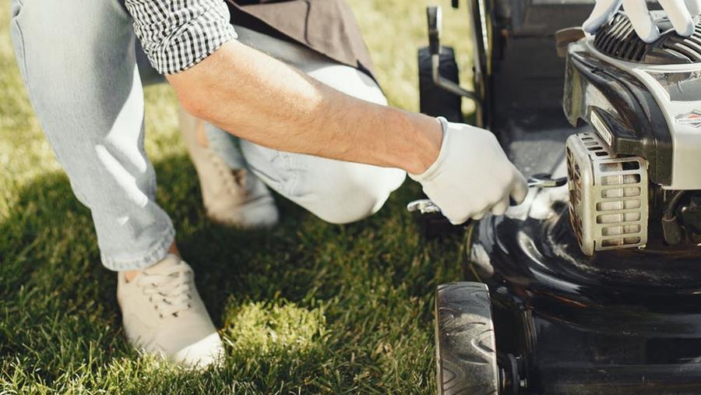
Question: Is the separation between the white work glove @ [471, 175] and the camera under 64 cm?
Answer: No

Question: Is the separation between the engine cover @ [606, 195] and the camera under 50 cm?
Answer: No

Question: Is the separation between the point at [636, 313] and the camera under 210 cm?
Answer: Yes

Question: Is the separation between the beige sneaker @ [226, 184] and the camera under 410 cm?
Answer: Yes

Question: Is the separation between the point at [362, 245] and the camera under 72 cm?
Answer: No

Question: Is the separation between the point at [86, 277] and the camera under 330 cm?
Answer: Yes

